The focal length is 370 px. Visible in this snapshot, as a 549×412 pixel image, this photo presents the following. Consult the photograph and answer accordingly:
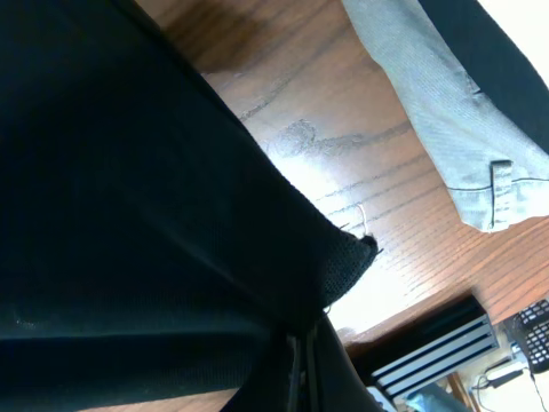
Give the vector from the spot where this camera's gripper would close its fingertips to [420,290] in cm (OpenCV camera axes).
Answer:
(10.3, 2.9, 17.8)

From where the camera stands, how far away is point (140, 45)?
0.507 feet

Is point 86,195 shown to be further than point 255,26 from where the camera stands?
Yes

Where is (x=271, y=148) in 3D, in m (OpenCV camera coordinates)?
(-0.001, -0.030, 0.191)

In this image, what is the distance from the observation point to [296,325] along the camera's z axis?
84 mm

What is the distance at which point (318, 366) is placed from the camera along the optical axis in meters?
0.067

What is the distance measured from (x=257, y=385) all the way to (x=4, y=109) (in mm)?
165

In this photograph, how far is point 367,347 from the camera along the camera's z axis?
302 millimetres

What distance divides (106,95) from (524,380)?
2.717 metres

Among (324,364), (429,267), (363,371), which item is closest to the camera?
(324,364)

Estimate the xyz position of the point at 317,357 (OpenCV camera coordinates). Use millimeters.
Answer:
(8, 29, 70)

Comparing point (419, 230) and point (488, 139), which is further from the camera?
point (419, 230)

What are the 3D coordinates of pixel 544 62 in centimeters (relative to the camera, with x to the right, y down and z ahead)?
(11.0, -5.8, 14.1)

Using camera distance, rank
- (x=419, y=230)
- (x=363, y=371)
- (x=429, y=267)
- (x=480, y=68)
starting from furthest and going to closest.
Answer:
(x=363, y=371) → (x=429, y=267) → (x=419, y=230) → (x=480, y=68)

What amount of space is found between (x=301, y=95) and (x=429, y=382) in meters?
0.275

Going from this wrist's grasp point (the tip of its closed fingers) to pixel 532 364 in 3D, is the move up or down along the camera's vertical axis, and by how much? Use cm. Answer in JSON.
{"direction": "down", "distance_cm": 70.7}

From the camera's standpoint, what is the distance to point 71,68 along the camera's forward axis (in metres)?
0.157

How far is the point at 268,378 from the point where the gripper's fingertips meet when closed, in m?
0.034

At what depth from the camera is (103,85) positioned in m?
0.162

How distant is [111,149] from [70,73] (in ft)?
0.113

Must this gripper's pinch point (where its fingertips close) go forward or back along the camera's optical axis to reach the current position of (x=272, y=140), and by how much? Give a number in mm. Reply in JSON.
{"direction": "forward", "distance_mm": 94}

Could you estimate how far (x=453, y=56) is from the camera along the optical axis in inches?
6.05

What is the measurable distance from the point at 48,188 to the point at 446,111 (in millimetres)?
189

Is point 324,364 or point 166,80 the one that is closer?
point 324,364

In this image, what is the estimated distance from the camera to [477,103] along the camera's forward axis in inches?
6.42

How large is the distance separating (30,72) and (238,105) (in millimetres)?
84

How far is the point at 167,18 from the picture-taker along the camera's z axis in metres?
0.153
